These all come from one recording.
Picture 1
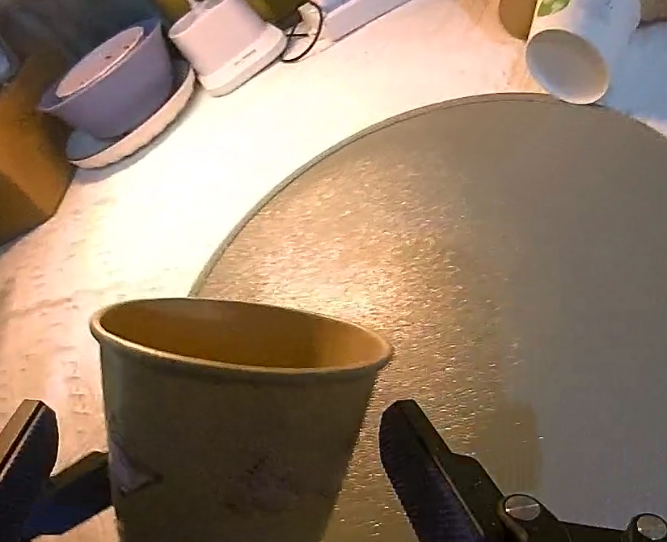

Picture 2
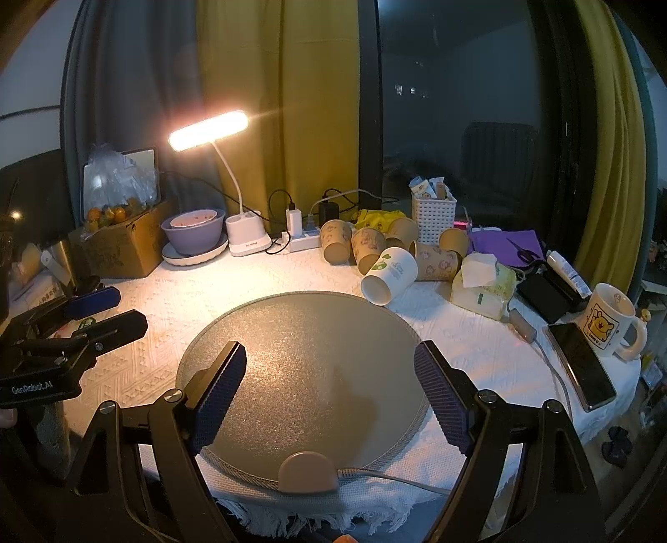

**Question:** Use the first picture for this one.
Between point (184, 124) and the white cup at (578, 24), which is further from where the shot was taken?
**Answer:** It's point (184, 124).

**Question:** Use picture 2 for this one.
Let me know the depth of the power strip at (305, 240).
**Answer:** Approximately 58.3 cm.

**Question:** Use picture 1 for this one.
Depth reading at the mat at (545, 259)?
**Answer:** I'd say 21.6 cm.

